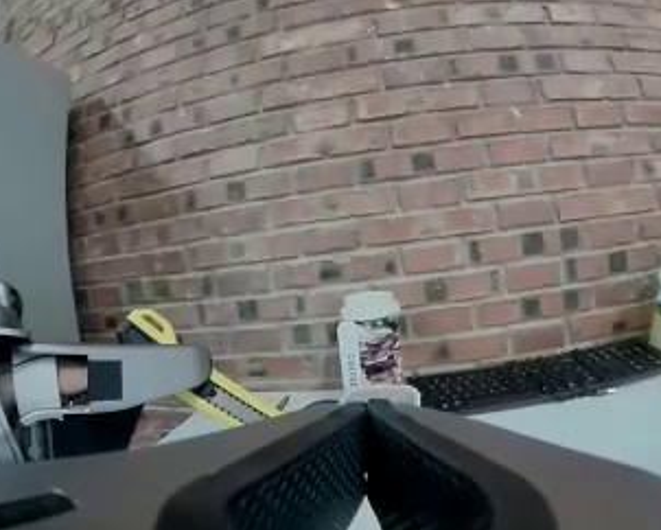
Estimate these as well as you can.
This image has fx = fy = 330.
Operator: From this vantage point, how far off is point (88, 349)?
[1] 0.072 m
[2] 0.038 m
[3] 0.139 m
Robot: [3] 0.139 m
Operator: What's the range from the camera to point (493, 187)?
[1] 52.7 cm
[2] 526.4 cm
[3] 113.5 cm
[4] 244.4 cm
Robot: [1] 52.7 cm
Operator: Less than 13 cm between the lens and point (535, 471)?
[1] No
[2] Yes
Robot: [2] Yes
